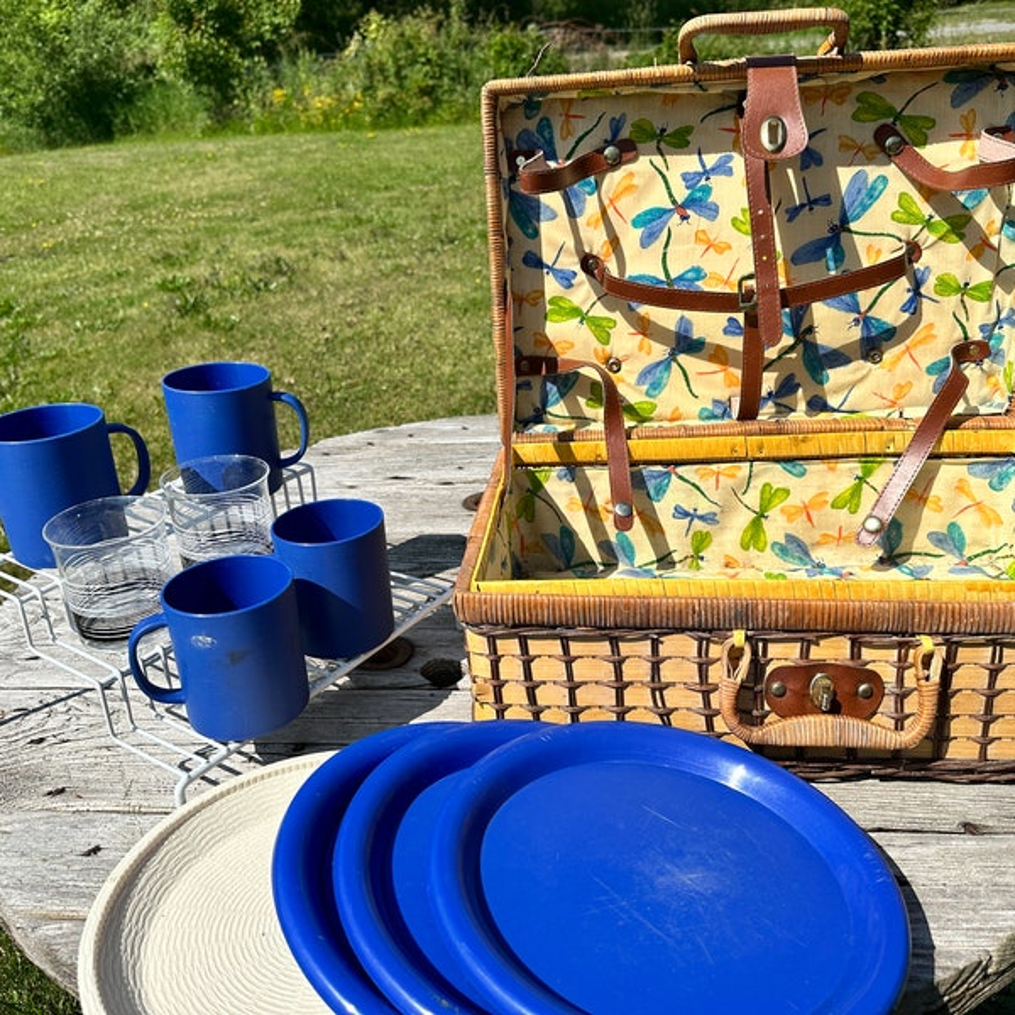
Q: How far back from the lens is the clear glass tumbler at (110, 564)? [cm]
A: 109.9
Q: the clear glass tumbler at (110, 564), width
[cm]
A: 7.6
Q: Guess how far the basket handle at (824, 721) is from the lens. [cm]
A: 97.8
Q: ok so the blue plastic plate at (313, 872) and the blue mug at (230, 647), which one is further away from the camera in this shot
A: blue mug
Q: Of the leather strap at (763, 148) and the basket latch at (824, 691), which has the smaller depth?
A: basket latch
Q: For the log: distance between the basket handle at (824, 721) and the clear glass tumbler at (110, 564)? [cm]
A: 46.6
